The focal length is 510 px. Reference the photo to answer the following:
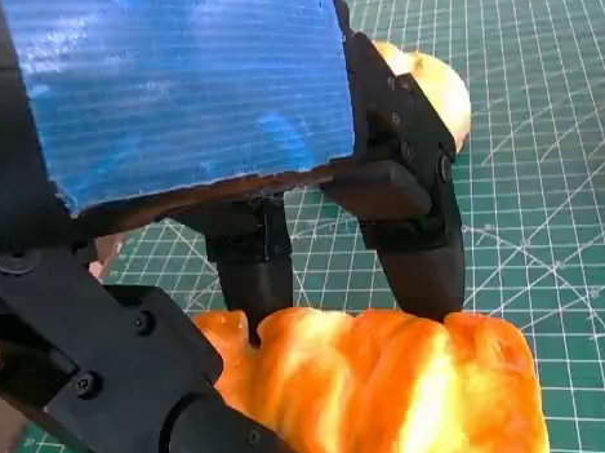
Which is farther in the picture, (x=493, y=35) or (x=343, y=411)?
(x=493, y=35)

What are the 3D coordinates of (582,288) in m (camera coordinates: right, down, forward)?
(0.099, 0.022, 0.169)

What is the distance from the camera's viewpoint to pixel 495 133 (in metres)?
0.236

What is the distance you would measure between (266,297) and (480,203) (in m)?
0.113

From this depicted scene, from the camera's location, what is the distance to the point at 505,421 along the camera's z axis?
0.107 meters

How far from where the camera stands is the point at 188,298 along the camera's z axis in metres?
0.217

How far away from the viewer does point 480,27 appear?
305mm

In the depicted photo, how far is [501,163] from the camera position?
0.729ft

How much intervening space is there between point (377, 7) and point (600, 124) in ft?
0.629

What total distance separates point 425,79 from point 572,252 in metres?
0.091

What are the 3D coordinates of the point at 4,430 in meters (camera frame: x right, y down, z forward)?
(-0.115, 0.079, 0.198)

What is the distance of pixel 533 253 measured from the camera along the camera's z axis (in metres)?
0.185

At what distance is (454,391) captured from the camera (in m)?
0.114

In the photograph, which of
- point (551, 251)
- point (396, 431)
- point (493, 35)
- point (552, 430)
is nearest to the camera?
point (396, 431)

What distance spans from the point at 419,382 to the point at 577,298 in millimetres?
90

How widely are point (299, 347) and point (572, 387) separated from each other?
9.0cm

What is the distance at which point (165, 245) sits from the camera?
9.60 inches

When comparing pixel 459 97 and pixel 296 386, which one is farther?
pixel 459 97

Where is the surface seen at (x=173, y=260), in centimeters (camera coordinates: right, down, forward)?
(-5.9, 1.6, 23.6)

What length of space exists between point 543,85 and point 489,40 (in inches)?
2.23

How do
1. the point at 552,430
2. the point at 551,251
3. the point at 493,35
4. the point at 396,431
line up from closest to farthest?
the point at 396,431 → the point at 552,430 → the point at 551,251 → the point at 493,35

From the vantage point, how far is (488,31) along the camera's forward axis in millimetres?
299

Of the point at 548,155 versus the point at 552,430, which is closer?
the point at 552,430
